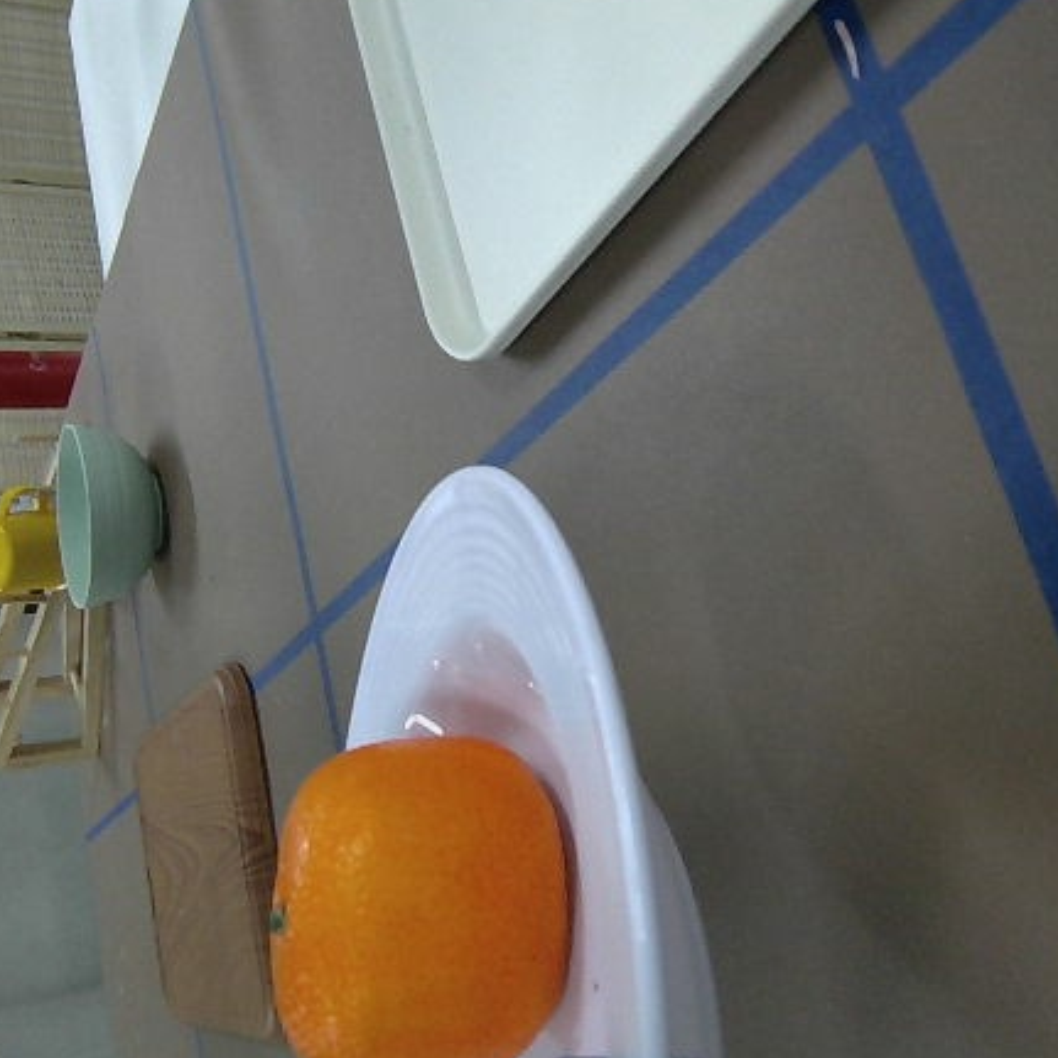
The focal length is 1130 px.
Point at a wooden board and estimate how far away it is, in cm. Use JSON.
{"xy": [207, 830], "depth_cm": 71.4}
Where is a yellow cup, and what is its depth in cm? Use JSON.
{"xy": [6, 543], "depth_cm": 93.8}
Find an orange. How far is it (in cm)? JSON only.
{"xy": [420, 904], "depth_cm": 18.7}
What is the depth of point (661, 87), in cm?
30.6
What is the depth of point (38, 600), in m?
1.03
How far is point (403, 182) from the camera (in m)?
0.42
